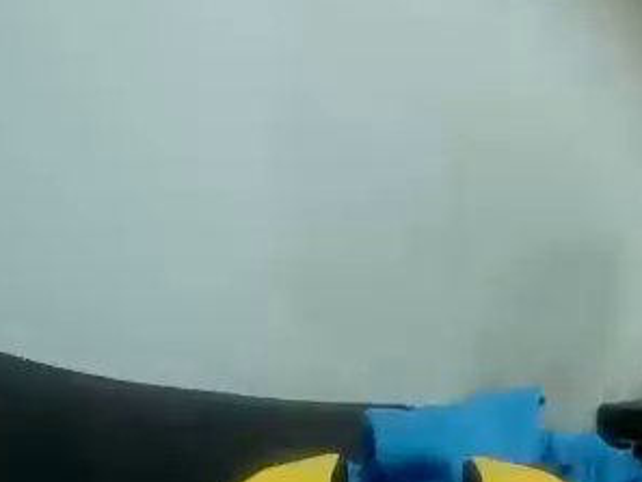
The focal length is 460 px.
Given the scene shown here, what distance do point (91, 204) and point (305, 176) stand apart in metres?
0.333

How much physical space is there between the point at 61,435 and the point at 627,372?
144.0cm

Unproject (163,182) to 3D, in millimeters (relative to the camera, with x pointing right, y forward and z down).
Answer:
(-227, 624, -82)

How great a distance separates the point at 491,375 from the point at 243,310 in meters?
0.545

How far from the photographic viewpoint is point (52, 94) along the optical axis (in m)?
0.550

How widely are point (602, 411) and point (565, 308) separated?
15.62 inches

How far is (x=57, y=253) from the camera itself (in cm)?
55.0

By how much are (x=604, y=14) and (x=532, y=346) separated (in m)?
1.179

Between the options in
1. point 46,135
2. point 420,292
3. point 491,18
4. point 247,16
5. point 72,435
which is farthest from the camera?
point 491,18

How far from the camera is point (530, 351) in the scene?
3.076ft

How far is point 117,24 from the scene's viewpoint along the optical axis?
594 mm

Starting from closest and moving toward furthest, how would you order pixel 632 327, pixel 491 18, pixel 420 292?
pixel 420 292
pixel 491 18
pixel 632 327

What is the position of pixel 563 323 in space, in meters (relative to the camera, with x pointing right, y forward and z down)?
(0.585, 0.994, 0.202)

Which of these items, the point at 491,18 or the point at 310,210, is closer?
the point at 310,210

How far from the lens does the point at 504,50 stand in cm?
96.3

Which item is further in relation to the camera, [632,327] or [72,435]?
[632,327]

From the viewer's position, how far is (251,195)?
682 mm

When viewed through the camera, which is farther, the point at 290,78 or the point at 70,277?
the point at 290,78

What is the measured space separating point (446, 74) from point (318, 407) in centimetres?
68.0

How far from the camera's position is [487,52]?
0.934 meters

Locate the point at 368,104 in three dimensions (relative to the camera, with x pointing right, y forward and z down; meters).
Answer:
(0.078, 0.785, -0.241)

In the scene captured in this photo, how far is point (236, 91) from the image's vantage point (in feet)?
2.230

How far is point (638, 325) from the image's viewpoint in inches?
45.90
